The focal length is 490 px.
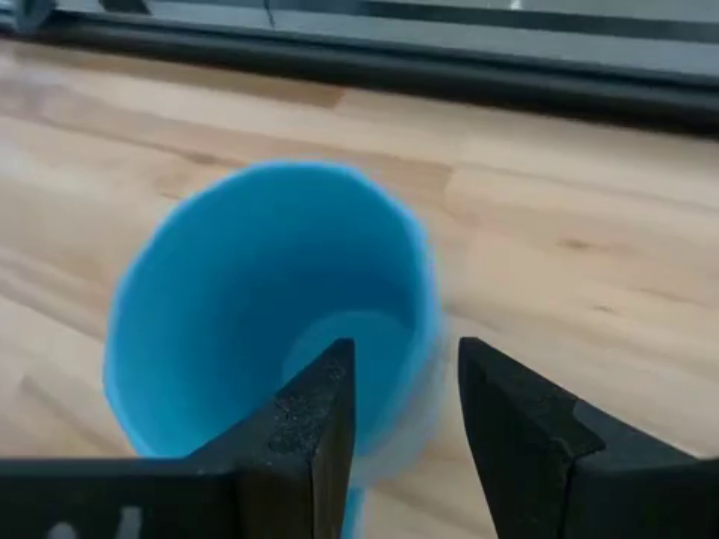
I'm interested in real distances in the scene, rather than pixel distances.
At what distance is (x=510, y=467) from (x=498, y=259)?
14.4 cm

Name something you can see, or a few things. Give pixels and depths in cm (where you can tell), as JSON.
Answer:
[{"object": "light blue mug", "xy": [250, 300], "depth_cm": 17.3}, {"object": "wall", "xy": [418, 352]}]

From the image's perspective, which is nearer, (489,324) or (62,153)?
(489,324)

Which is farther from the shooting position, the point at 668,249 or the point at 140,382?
the point at 668,249

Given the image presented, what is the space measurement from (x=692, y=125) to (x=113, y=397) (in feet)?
0.80

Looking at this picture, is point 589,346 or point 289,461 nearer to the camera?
point 289,461

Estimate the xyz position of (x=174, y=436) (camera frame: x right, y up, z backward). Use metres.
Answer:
(-0.048, -0.044, -0.127)

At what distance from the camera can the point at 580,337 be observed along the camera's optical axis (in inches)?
7.43

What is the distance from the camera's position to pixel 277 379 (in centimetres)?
19.9

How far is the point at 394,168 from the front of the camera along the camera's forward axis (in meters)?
0.25

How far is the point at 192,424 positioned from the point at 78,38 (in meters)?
0.35

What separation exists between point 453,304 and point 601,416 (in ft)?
0.46

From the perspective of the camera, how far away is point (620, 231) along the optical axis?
7.96 inches

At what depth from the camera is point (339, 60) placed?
27.0cm

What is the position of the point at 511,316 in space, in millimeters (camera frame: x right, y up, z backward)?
(63, -20, -199)

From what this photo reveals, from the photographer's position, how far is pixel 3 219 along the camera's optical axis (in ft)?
1.01

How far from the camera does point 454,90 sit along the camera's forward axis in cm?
25.1

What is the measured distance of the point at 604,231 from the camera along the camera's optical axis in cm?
20.4
